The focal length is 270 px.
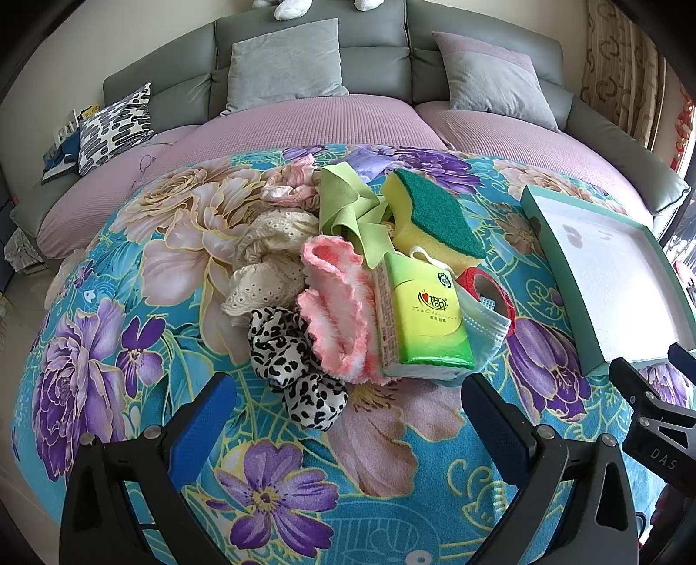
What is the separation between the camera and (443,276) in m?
0.148

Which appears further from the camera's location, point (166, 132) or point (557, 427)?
point (166, 132)

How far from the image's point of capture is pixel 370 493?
0.119 m

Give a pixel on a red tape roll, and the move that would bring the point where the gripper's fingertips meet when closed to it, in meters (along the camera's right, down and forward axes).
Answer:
[491, 286], offset (0.111, -0.045, 0.053)

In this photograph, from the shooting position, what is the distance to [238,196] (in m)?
0.290

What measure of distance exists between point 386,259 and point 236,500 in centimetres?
16.5

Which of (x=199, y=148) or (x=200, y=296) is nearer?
(x=200, y=296)

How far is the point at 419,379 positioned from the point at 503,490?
0.095 m

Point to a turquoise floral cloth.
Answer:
(108, 304)

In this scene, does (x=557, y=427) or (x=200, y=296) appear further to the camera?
(x=200, y=296)

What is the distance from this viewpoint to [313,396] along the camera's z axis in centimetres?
11.7

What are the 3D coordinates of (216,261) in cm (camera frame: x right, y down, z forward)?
(-12.2, -3.5, 22.8)

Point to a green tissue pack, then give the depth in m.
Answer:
[424, 317], 0.122 m

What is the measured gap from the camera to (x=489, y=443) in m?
0.079

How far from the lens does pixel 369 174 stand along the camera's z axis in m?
0.294

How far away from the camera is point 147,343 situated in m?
0.175

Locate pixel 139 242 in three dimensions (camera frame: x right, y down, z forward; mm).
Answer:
(-247, -68, 244)

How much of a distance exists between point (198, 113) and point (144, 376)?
109.9 centimetres

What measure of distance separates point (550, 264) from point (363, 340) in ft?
0.730

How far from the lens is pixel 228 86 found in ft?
2.026
